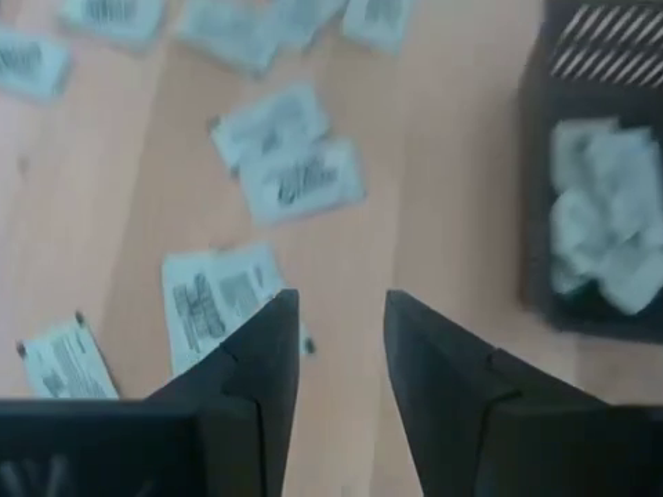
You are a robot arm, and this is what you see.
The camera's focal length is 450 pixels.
how much up/down does the arm need to go, in the tool frame, to face the basket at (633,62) straight on

0.067 m up.

gripper pushed 0.27 m where it points... still short of the basket?

Nope.

Is the basket sitting left or right of the fingertips?

Right.

